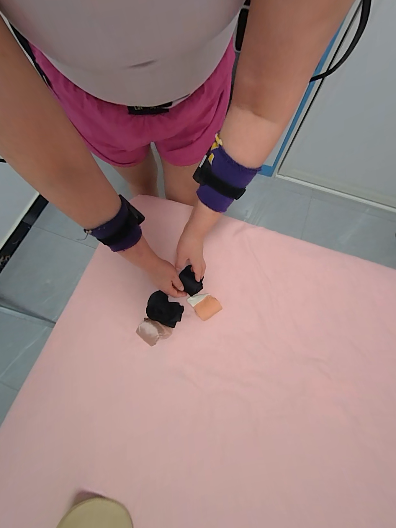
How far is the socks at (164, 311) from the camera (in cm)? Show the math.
Opposite edges: (147, 301), (181, 318)
Actual size ~ 9.9 cm
Size in pixels = sqrt((181 - 147)**2 + (318 - 301)**2) = 38 px
Focal length ~ 200 px
Distance from the camera = focal length * actual size / size in pixels = 200 * 9.9 / 38 = 52.1 cm
